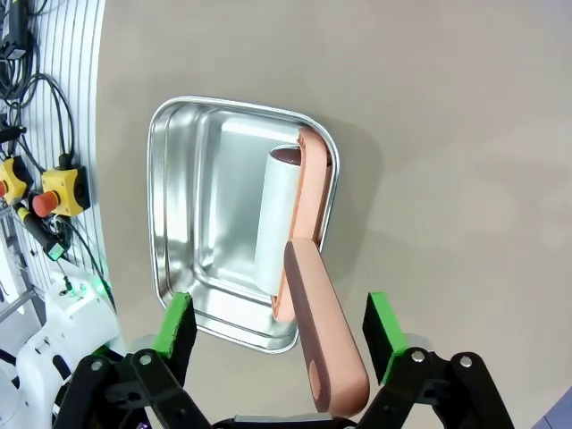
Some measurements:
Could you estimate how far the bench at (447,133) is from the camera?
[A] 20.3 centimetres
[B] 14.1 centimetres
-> [A] 20.3 centimetres
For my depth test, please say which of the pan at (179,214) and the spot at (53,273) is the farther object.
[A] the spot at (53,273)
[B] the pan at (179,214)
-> [A] the spot at (53,273)
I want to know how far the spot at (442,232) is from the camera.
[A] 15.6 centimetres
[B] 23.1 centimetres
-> [B] 23.1 centimetres
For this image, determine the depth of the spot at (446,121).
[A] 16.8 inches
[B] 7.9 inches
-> [B] 7.9 inches
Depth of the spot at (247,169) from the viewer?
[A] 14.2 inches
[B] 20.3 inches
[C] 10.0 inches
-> [C] 10.0 inches
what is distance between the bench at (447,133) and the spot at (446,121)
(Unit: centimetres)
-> 0.8 centimetres
